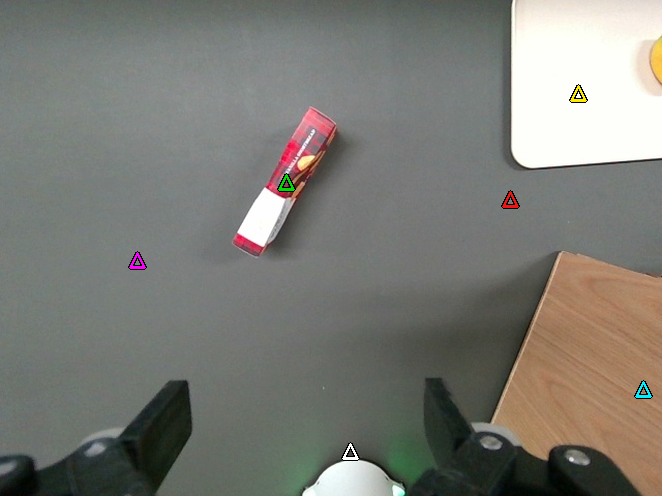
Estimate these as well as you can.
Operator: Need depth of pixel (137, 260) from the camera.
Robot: I'd say 65.2 cm.
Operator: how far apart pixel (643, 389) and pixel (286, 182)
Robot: Straight line: 48.5 cm.
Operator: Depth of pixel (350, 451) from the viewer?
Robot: I'd estimate 71.9 cm.
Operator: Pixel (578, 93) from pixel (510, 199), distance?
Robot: Straight line: 18.4 cm.
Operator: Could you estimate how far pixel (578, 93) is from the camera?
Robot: 60.3 cm or so.
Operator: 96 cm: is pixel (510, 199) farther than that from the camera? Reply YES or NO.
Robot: NO
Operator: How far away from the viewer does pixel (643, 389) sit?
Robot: 44.9 cm from the camera.
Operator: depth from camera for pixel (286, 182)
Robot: I'd estimate 52.5 cm.
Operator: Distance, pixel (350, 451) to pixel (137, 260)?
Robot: roughly 49.6 cm
